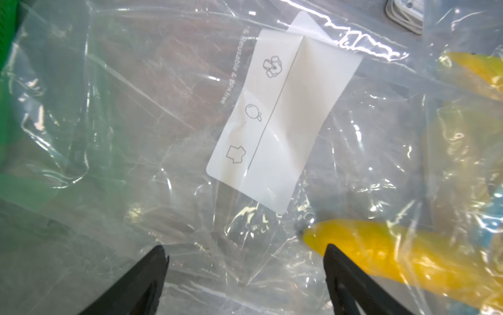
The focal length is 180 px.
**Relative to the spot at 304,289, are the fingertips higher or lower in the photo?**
In the photo, the fingertips appear higher than the spot at 304,289.

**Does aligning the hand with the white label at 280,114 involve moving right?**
Yes

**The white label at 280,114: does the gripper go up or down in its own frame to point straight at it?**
It's up.

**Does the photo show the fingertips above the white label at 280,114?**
No.

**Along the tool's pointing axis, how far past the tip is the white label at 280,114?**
About 11 cm along the axis.

